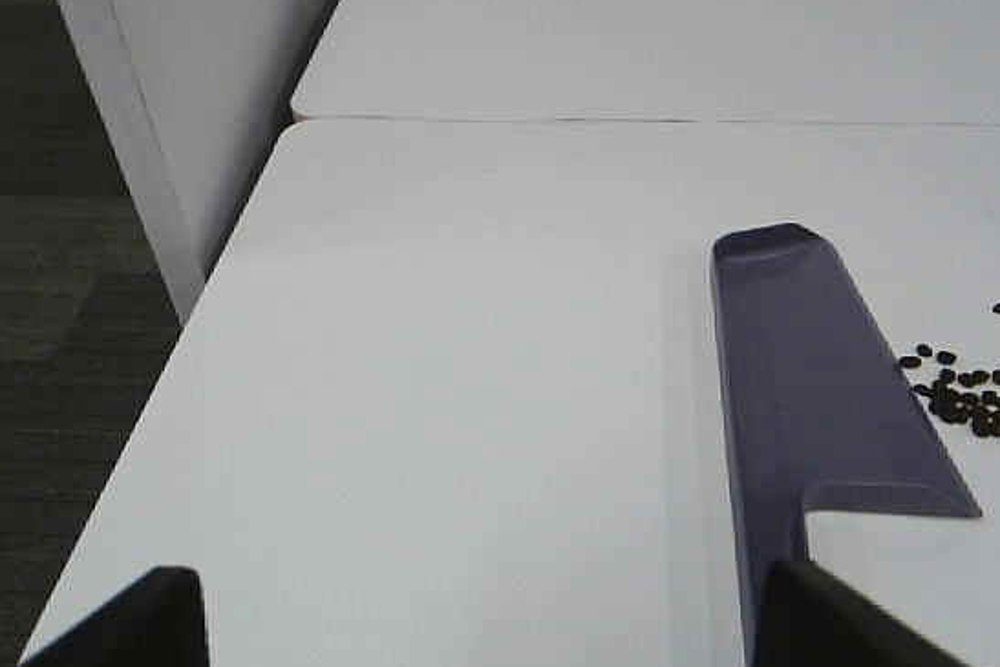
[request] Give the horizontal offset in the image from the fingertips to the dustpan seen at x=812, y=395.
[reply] Roughly 0.183 meters to the right.
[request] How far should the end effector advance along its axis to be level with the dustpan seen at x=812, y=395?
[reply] The dustpan seen at x=812, y=395: 0.348 meters.
